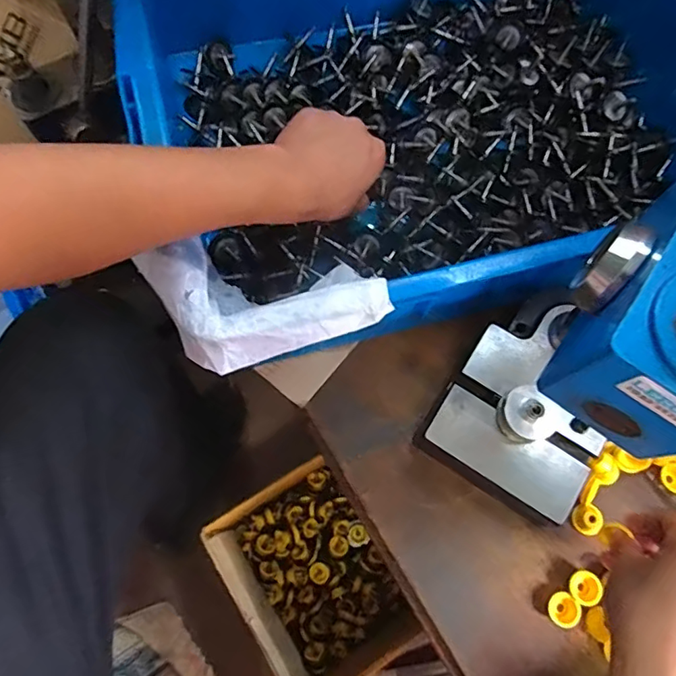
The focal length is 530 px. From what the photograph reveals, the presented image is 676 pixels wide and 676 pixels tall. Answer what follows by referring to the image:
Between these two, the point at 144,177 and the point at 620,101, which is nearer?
the point at 144,177

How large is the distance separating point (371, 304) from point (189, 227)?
128mm

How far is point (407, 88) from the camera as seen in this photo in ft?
1.751

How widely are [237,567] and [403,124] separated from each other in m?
0.535

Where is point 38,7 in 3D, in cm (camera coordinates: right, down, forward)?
(-39.7, -43.7, 69.7)

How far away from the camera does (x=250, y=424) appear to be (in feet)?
2.787

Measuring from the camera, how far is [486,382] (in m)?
0.433

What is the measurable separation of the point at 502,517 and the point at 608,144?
359 millimetres

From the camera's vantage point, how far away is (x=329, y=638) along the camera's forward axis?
675 millimetres

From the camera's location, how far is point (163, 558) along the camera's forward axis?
78.8cm

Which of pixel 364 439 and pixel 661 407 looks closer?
pixel 661 407

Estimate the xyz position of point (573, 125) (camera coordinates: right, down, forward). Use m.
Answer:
(0.230, -0.208, 0.517)

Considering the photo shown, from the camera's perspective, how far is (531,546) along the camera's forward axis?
0.441m

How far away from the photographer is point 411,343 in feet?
1.640

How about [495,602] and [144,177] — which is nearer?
[144,177]

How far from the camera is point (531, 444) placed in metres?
0.411

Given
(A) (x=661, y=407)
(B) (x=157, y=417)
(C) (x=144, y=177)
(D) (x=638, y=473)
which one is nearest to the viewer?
(A) (x=661, y=407)

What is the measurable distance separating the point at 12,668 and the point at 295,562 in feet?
1.211

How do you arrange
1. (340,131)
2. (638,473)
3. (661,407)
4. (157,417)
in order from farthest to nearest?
(157,417), (638,473), (340,131), (661,407)

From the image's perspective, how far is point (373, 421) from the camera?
18.57 inches

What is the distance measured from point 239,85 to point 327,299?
0.282 metres

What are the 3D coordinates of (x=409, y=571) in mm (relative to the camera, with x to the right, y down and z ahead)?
(58, 191, 432)

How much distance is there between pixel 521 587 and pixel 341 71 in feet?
1.661
